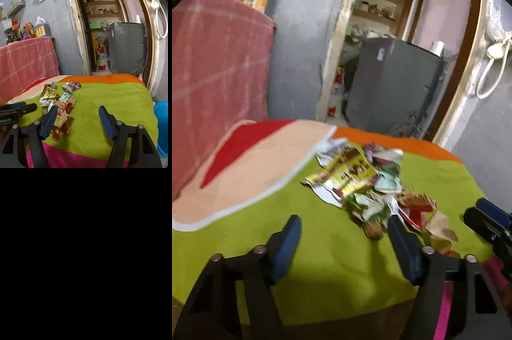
The range from the camera to the pink checked cloth at x=19, y=62 is 28.0 centimeters.
From where the picture was taken, pixel x=51, y=36 is about 52.9 centimeters away.
Taking depth into account, the pink checked cloth at x=19, y=62 and the grey appliance at x=127, y=48 are 107.6 centimeters apart.
Checking the grey appliance at x=127, y=48 against pixel x=49, y=34, the one with less depth is pixel x=49, y=34.
Measured point to point, pixel x=137, y=66 and pixel x=51, y=36 are 106.1 centimeters apart.
Pixel x=101, y=33 sits deeper in the scene than pixel x=139, y=118, by 123.0 centimeters.
The segment joining pixel x=101, y=33 and pixel x=127, y=95 has a length of 158.1 centimeters.
As the crow flies, pixel x=139, y=118 to pixel x=49, y=34 is 76.0 centimeters.
